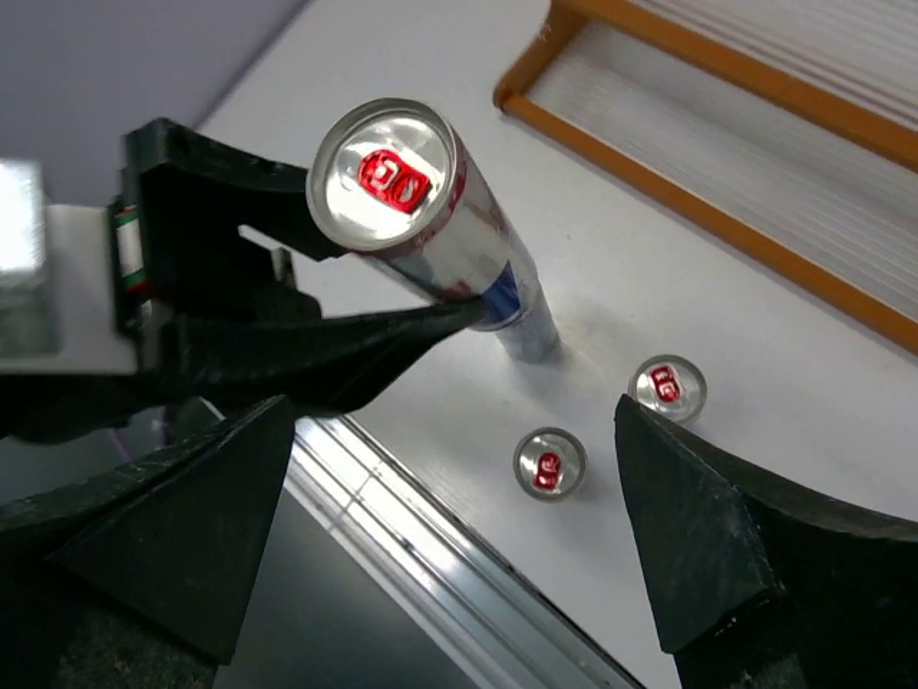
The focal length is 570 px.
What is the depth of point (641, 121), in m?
0.587
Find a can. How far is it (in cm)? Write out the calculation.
Position in the image: (550, 458)
Edges: (550, 428), (550, 501)
Size in pixels = 501 - 428 = 73 px
True size ≈ 5.0 cm
Distance = focal length * true size / size in pixels = 570 * 5.0 / 73 = 39.0 cm
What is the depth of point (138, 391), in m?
0.227
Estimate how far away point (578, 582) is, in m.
0.490
